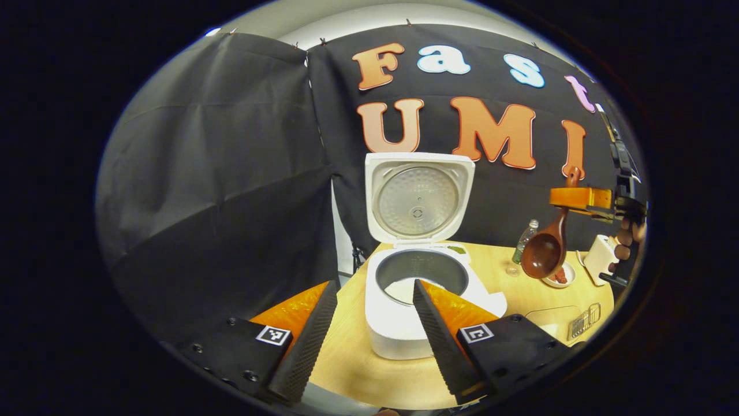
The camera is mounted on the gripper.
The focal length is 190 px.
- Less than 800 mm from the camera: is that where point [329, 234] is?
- no
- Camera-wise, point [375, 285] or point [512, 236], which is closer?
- point [375, 285]
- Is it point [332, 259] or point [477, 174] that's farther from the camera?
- point [332, 259]
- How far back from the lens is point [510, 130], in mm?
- 483 mm
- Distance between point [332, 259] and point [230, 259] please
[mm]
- 784 mm
